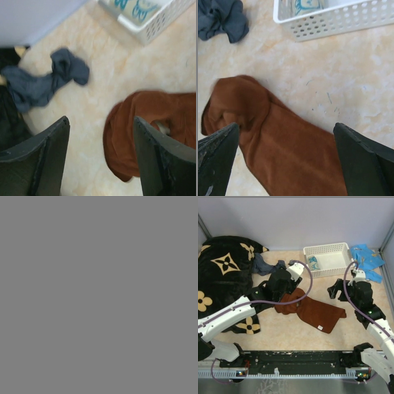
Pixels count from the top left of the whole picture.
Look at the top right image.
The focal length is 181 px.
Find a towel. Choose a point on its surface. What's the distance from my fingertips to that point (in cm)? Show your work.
Where the fingertips would meet: at (287, 126), depth ≈ 14.9 cm
Towel: at (282, 150), depth ≈ 35.1 cm
Ahead = object depth - fingertip depth = 35.1 - 14.9 = 20.2 cm
Right of the fingertips ≈ -1.6 cm
Down from the fingertips ≈ 7.6 cm
Straight-line distance = √(ahead² + right² + down²) = √(20.2² + (-1.6)² + 7.6²) = 21.6 cm
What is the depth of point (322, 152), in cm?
32.1
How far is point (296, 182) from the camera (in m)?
0.325
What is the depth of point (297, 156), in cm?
33.6
